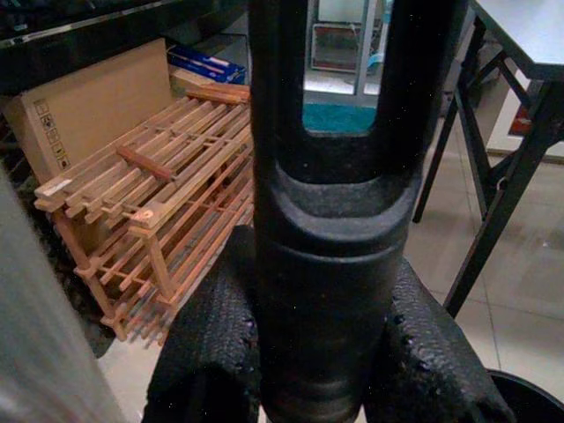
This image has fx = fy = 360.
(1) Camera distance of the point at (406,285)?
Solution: About 68 mm.
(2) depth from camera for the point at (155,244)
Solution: About 605 mm.
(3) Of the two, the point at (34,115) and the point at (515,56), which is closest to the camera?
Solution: The point at (515,56).
